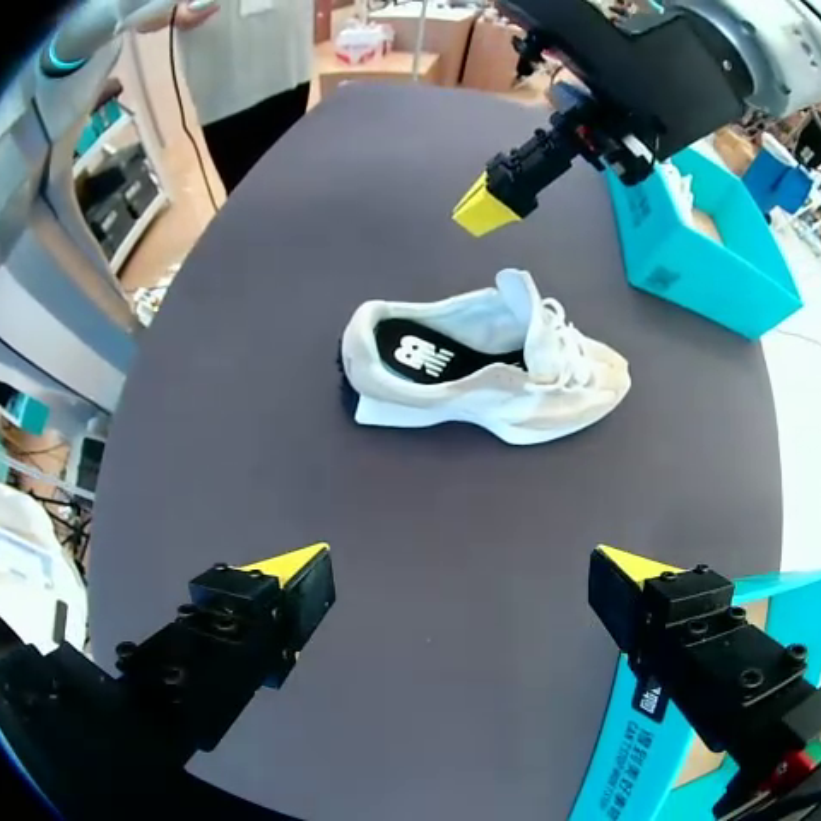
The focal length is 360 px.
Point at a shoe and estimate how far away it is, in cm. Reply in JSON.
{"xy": [483, 397], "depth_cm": 28.8}
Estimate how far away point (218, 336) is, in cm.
34.3
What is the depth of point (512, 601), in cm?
31.6
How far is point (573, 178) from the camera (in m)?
0.53
